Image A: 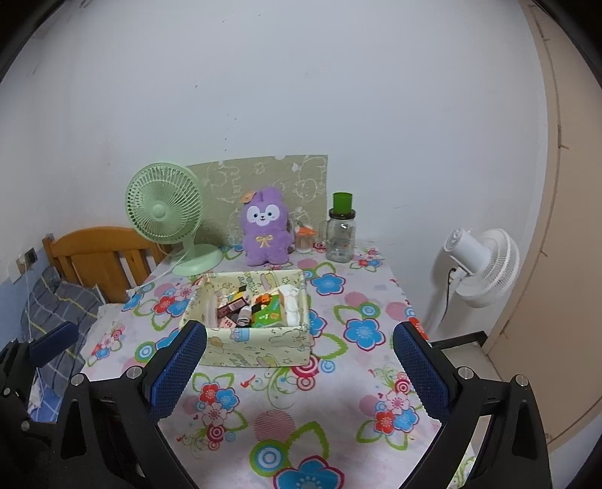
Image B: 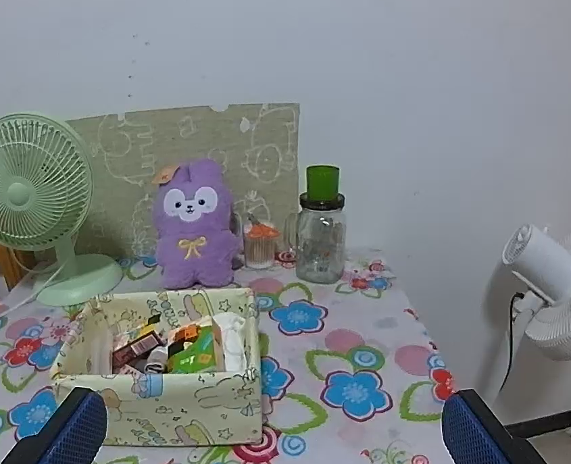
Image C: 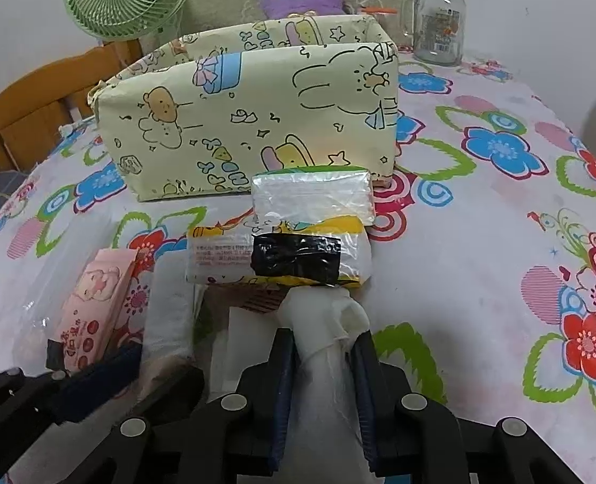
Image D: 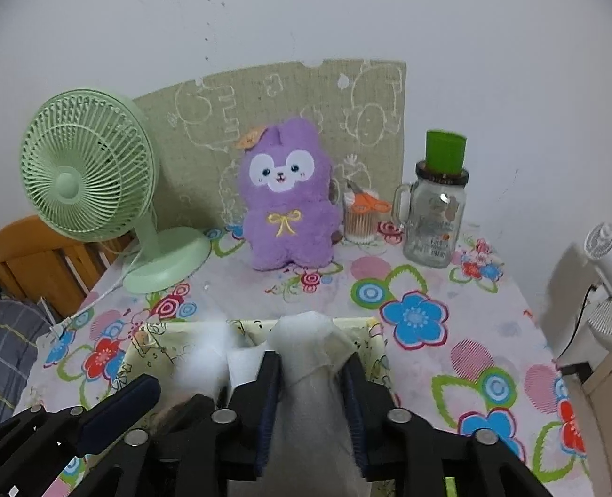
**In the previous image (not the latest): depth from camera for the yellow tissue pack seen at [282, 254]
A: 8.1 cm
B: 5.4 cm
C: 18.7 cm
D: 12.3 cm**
D

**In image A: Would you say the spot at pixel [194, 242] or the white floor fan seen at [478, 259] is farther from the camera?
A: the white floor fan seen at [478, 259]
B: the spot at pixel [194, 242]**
B

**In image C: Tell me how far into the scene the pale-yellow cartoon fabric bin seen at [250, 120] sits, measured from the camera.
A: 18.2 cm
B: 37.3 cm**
A

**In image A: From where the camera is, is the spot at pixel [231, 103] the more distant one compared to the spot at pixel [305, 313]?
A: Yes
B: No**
A

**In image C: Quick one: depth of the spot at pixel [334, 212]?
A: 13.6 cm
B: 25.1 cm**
A

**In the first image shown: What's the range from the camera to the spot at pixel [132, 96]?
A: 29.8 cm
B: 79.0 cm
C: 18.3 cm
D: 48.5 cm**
D

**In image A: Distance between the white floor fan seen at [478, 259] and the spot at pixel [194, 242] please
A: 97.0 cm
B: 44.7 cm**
A

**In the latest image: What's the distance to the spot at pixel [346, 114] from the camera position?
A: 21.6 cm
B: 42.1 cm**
B

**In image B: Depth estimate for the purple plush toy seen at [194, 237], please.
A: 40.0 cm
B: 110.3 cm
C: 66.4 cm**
C

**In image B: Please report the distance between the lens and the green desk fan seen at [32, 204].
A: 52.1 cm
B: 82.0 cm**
A

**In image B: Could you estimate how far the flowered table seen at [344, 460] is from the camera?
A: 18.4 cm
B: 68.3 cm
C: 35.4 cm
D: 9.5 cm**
C

